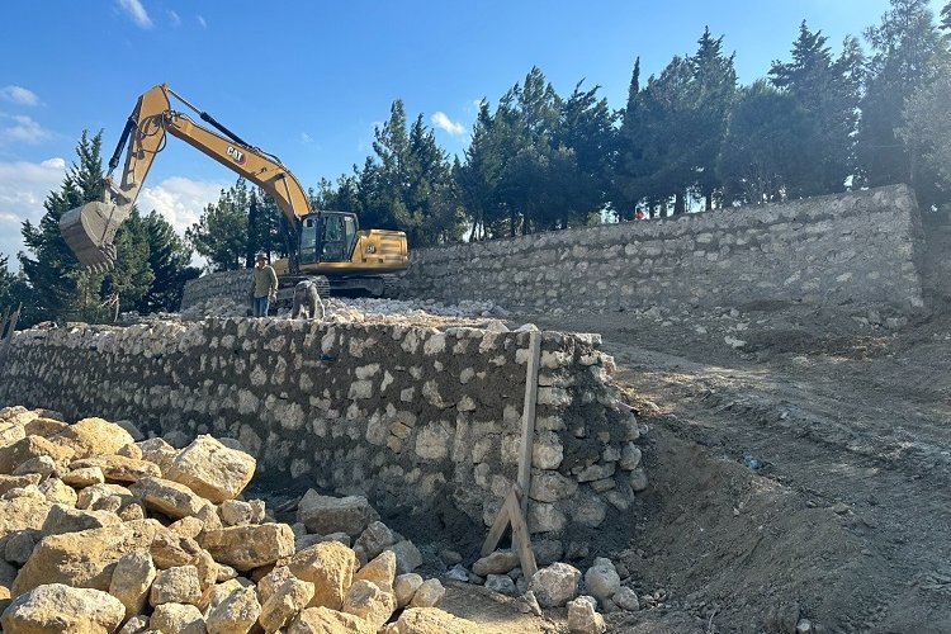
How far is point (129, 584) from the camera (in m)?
3.379
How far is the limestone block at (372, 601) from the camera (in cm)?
360.2
